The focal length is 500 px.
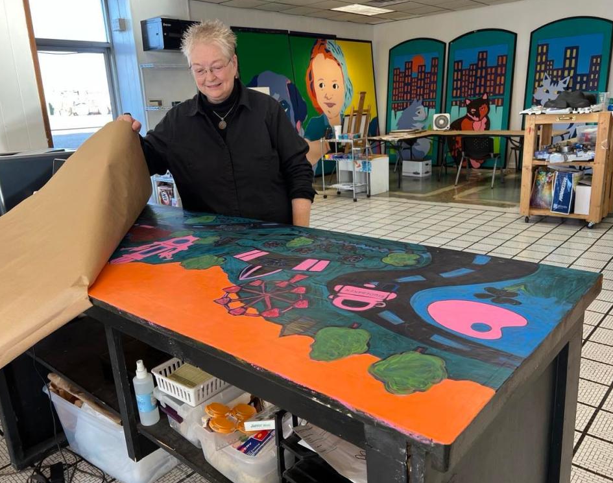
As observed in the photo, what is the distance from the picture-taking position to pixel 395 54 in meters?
10.4

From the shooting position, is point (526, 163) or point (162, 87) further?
point (162, 87)

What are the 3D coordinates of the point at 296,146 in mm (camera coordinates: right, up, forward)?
(-43, 420, 2212)

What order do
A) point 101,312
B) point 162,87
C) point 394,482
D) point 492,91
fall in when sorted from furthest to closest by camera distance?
point 492,91 → point 162,87 → point 101,312 → point 394,482

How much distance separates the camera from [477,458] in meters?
0.95

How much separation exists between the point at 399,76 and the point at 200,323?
10.2 metres

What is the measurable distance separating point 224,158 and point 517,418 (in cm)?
148

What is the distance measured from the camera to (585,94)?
210 inches

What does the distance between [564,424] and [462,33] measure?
9559 millimetres

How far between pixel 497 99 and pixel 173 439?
9.15 m

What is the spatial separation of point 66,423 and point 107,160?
117 centimetres

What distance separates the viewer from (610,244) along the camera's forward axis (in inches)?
185

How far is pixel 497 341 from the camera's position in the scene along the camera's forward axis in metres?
0.89

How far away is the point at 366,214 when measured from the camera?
21.0ft

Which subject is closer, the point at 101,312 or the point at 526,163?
the point at 101,312

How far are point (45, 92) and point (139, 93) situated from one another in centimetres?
110

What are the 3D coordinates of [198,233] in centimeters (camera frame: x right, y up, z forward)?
(-38, 3, 177)

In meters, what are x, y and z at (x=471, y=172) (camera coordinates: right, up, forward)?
(3.10, 1.29, 9.39)

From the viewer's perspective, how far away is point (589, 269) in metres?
3.98

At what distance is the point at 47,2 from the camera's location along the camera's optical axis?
593 centimetres

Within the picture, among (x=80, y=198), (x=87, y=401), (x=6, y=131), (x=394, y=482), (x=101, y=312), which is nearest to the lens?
(x=394, y=482)

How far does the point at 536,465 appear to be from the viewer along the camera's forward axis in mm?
1270
